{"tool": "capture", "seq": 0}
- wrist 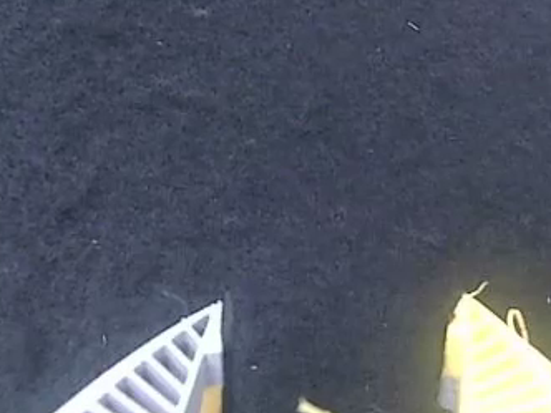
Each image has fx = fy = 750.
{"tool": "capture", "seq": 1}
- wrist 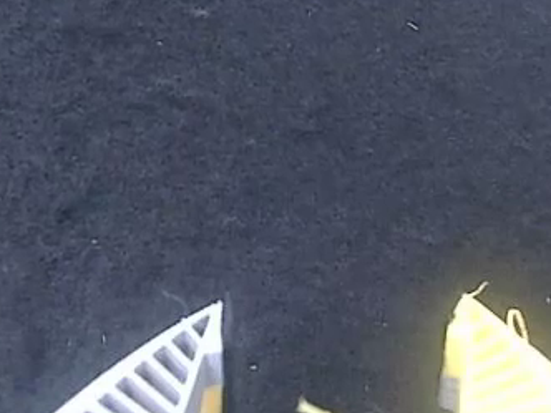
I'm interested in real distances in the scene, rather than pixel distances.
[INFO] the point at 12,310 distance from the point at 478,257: 11.8 centimetres
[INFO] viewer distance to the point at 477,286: 19.6 centimetres
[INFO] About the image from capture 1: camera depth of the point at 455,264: 19.9 centimetres
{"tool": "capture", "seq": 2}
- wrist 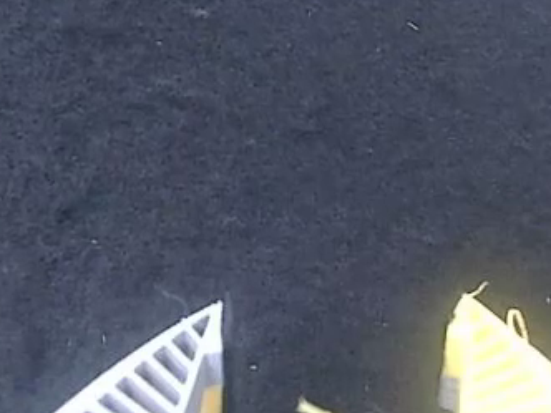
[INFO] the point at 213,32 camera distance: 22.3 centimetres
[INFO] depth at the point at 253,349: 18.0 centimetres
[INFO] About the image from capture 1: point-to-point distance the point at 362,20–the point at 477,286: 9.1 centimetres
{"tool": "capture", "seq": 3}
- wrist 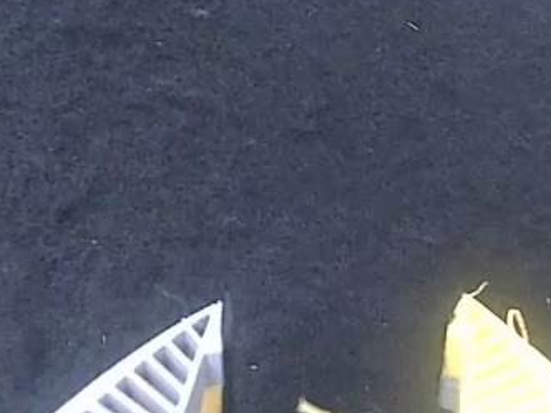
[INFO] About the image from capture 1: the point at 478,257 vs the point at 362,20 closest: the point at 478,257
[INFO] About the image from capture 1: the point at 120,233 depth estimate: 18.9 centimetres
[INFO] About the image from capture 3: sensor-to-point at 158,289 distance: 18.3 centimetres
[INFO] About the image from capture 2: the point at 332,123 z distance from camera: 21.4 centimetres
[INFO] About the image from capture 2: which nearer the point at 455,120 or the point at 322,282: the point at 322,282
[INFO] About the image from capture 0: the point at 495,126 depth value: 22.2 centimetres
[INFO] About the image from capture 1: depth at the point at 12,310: 17.5 centimetres
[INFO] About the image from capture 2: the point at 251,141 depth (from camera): 20.7 centimetres
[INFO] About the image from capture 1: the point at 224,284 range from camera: 18.6 centimetres
